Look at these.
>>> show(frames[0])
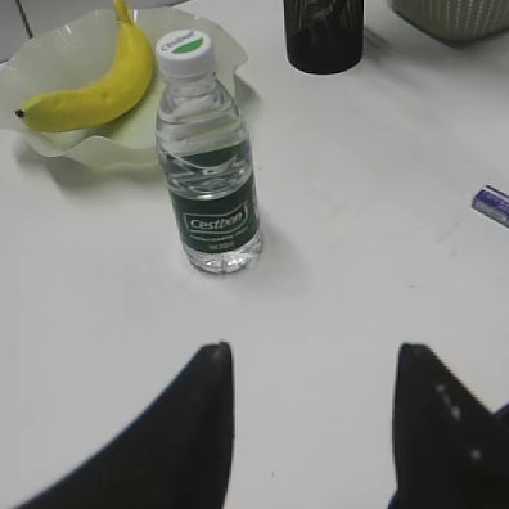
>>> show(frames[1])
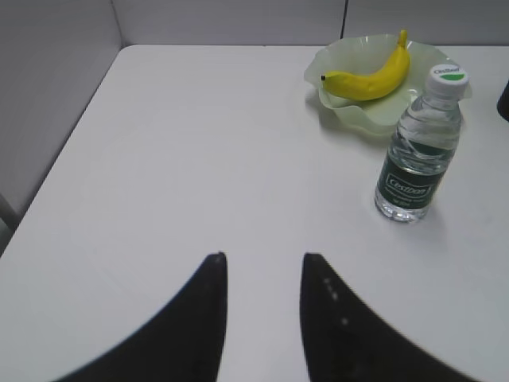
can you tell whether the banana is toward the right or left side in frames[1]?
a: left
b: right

b

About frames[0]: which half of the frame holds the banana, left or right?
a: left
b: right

a

